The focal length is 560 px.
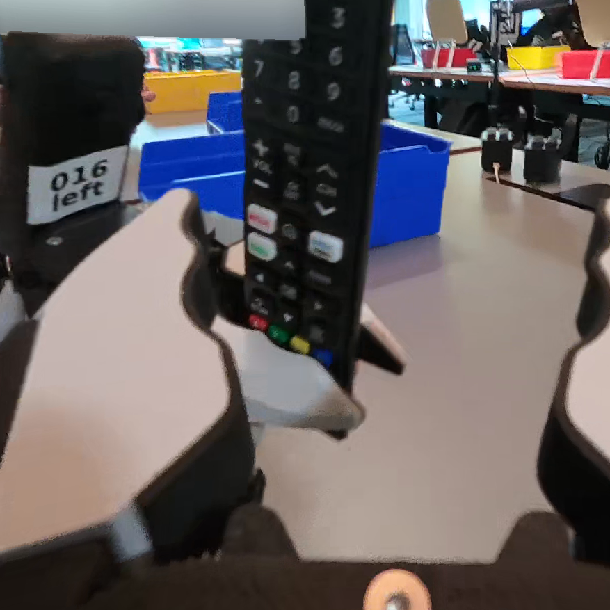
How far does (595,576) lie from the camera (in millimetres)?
54

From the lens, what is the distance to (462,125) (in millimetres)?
3076

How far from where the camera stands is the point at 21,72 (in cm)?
19.7

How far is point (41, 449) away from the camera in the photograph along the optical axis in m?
0.078

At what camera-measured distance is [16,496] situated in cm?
7.3

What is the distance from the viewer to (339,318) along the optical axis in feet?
0.569

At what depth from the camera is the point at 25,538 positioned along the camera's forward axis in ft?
0.228

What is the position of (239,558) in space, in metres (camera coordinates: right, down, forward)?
(-0.005, 0.025, 0.064)

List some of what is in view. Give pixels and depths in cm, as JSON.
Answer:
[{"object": "blue bin", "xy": [405, 188], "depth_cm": 54.5}, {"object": "remote", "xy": [311, 166], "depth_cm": 15.1}]

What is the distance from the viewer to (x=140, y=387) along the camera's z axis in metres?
0.083
